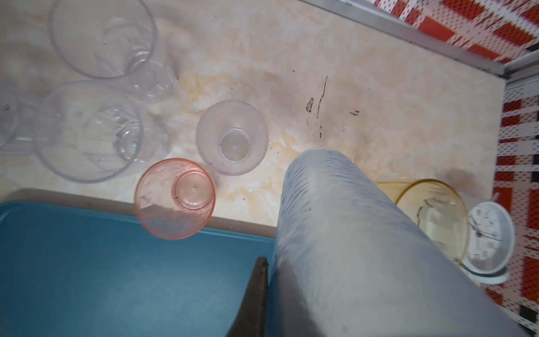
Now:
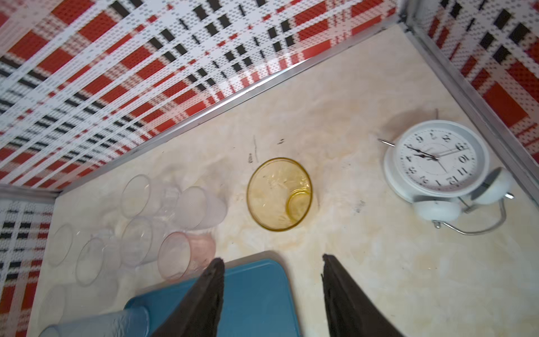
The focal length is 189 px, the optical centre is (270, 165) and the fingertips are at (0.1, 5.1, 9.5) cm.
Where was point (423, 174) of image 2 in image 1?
[469, 246]
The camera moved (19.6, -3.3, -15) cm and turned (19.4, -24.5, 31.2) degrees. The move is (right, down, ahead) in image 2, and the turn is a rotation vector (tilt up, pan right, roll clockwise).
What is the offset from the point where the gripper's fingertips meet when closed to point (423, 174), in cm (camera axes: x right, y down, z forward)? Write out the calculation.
Match in image 1: (469, 246)
Lens distortion: small
Without the rotation = (469, 246) rotated by (-19.4, 24.5, -31.2) degrees = (1030, 139)
Disparity in x = 1030 - 423 = 607 px
Pixels from centre = 1030 - 270 = 760 px
Depth = (focal length * move right - pixels from centre * move ahead) / disparity = (189 * 19.6 - 760 * (-15)) / 607 = (3704.4 - (-11400)) / 607 = 15104.4 / 607 = 24.9 cm
Right of the camera = (x - centre x) * depth / focal length = (423 - 270) * 24.9 / 189 = 20.2 cm
Down from the camera = (y - centre y) * depth / focal length = (174 - 165) * 24.9 / 189 = 1.2 cm
Offset = (right, down, depth) - fingertips = (20.2, 1.2, 24.9) - (0.1, 5.1, 9.5) = (20.1, -3.9, 15.4) cm
Between the fingers? no
